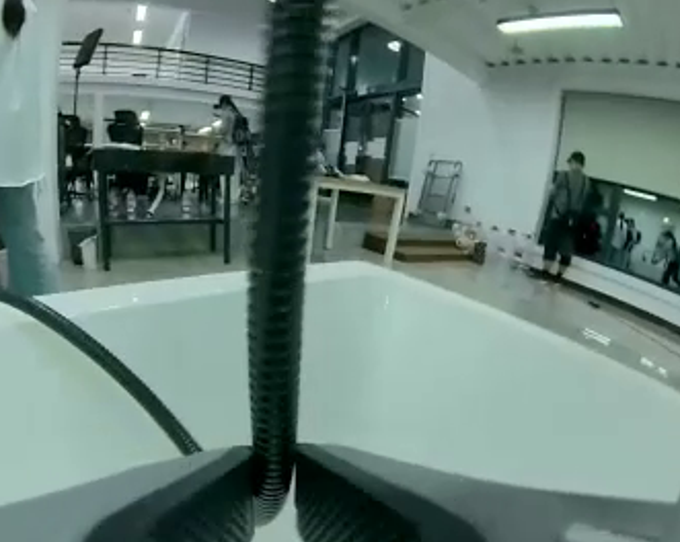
How far into the scene is the surface at (418, 210), counting from the camera?
Options: 555 centimeters | 1127 centimeters

555 centimeters

the surface at (204, 257) or the surface at (498, 218) nearer to camera
Options: the surface at (204, 257) | the surface at (498, 218)

the surface at (204, 257)

Depth comparison between the surface at (457, 140) and the surface at (434, 50): which is farther?
Options: the surface at (457, 140) | the surface at (434, 50)

the surface at (457, 140)

Looking at this photo, what's the depth of the surface at (485, 107)?
Options: 1087 centimeters | 1694 centimeters | 698 centimeters | 448 centimeters

448 centimeters

How far into the scene is the surface at (448, 298), counting from the camera?
Options: 16 centimeters | 48 centimeters | 27 centimeters

48 centimeters

